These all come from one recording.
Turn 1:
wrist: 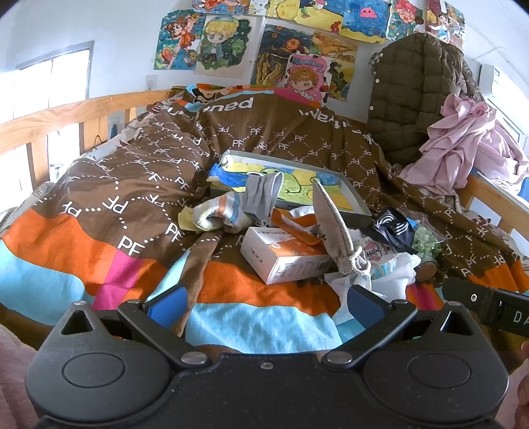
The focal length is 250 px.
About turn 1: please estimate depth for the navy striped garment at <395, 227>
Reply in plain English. Looks like 397 millimeters.
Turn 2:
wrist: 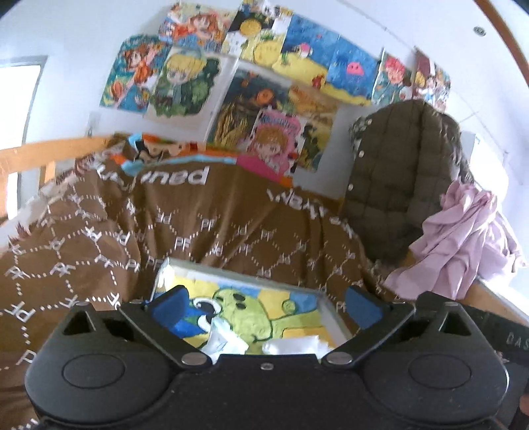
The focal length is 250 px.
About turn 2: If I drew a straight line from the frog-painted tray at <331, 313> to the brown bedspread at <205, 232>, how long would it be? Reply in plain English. About 329 millimeters apart.
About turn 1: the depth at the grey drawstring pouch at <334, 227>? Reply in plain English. I'd say 338 millimeters.
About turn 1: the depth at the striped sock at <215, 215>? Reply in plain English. It's about 366 millimeters away.
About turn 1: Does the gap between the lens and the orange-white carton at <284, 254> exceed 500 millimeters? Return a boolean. false
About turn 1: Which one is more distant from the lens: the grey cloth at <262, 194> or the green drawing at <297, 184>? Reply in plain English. The green drawing, by depth.
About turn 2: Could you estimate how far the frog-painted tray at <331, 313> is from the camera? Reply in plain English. 501 millimeters.
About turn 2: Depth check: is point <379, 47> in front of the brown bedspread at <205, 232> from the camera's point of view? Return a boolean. false
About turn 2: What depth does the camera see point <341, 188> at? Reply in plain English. Point <341, 188> sits about 1240 millimeters away.
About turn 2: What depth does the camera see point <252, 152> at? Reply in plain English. The camera is 1068 millimeters from point <252, 152>.
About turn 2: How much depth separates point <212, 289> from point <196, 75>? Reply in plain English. Roughly 444 millimeters.
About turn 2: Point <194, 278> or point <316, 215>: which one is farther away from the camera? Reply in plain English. It would be point <316, 215>.
